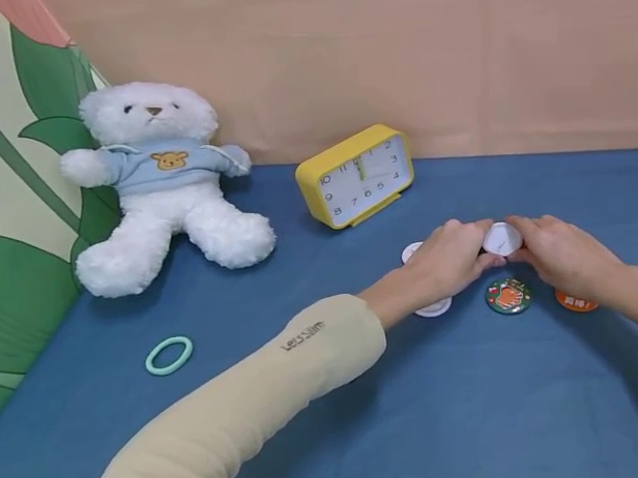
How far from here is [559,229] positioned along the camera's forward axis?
0.456m

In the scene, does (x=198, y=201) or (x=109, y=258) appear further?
(x=198, y=201)

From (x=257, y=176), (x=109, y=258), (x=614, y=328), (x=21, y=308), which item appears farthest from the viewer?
(x=257, y=176)

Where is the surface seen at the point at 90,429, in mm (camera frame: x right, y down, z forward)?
(-202, 192, 529)

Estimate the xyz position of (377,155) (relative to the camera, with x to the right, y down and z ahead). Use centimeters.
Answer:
(7.4, -12.0, 63.0)

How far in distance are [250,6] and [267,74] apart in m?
0.102

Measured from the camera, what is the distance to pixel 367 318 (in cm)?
39.3

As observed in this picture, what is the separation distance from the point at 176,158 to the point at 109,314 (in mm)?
214

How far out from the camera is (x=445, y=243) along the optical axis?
0.473 metres

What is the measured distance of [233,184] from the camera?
2.564 feet

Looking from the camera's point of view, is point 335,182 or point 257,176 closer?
point 335,182

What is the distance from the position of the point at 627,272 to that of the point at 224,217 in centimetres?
44.5

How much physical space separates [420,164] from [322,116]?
0.160 metres

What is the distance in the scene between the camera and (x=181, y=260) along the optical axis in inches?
26.41

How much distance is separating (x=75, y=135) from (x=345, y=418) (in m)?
0.502

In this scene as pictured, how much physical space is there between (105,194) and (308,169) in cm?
26.4

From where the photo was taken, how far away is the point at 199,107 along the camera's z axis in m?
0.684

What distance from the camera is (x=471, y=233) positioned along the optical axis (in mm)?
476

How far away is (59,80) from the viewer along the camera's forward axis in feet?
2.176

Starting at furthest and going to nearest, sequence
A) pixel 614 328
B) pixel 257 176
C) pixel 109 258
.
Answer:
pixel 257 176 > pixel 109 258 > pixel 614 328

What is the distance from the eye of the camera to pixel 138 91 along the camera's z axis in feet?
2.195

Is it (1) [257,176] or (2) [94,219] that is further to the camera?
(1) [257,176]

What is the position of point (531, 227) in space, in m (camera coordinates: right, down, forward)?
(0.217, -0.012, 0.475)
